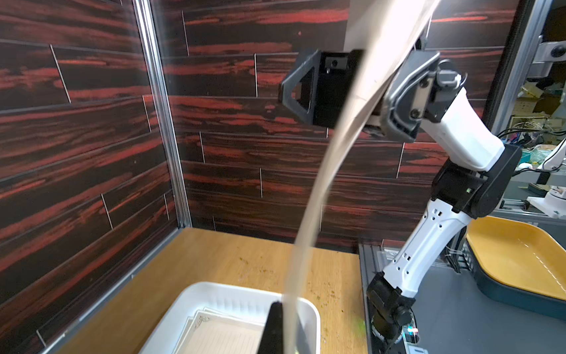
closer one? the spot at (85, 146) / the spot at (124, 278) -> spot at (85, 146)
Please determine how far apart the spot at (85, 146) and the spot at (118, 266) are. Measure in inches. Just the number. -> 13.6
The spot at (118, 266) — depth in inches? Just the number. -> 25.9
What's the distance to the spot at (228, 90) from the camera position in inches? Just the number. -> 27.9
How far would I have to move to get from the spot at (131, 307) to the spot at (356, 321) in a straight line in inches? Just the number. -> 23.4
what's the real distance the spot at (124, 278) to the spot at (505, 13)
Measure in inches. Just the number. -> 46.7
